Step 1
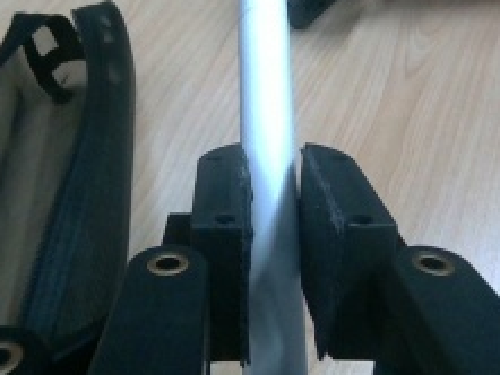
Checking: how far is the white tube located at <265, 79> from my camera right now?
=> about 11.1 cm
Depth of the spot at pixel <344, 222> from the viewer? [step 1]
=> about 7.7 cm
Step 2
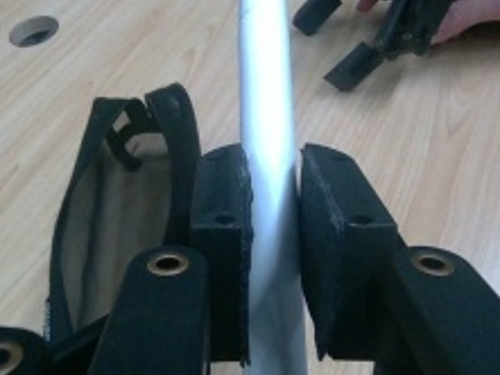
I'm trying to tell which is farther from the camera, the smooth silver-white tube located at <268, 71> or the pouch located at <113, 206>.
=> the pouch
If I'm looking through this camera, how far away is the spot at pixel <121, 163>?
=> about 34.3 cm
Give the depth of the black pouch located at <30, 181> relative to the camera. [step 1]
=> about 27.3 cm
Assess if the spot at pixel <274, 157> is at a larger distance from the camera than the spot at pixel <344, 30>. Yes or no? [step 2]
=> no
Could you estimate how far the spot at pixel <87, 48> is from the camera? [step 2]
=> about 43.9 cm
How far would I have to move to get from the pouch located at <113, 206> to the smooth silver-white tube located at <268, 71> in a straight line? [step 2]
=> about 24.2 cm
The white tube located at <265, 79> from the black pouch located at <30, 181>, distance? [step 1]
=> about 20.8 cm
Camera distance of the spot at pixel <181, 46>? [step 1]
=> about 34.0 cm
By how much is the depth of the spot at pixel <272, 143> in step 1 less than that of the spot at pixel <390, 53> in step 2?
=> 24.3 cm
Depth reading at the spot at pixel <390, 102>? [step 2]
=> about 37.2 cm
